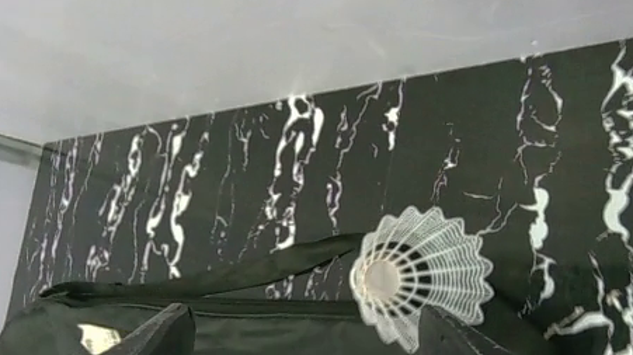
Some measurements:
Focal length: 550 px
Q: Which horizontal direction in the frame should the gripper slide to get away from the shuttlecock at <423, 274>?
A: Left.
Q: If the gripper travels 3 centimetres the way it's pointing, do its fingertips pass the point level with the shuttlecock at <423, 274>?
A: No.
